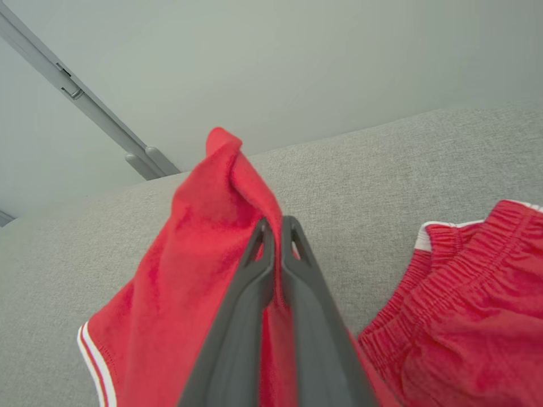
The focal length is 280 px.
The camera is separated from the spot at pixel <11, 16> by 0.46m.
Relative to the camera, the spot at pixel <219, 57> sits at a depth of 0.49m.
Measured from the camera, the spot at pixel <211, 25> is 0.45m away.
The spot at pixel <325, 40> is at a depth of 0.44m.
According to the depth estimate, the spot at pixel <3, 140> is 0.73m from the camera.
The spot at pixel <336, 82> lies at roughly 0.50m from the camera.
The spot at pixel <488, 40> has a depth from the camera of 0.40m.
